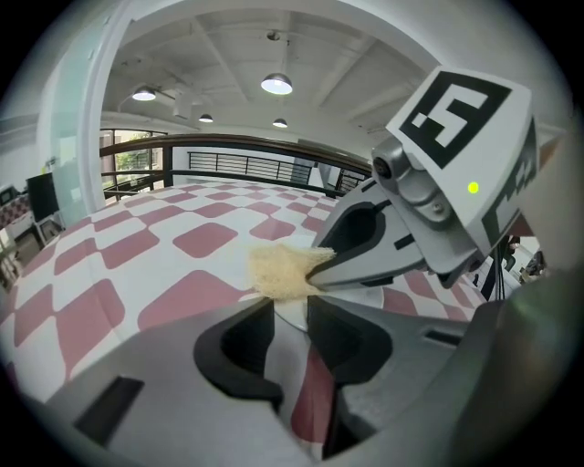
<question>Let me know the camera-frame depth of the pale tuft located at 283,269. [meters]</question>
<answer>0.119m.</answer>
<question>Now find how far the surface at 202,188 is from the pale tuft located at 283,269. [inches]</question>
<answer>17.6in.</answer>
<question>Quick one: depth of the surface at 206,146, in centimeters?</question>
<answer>66.7cm.</answer>
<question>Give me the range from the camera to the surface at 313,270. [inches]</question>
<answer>5.2in.</answer>
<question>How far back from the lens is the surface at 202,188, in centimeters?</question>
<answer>40.8cm.</answer>
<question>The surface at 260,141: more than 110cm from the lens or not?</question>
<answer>No.</answer>
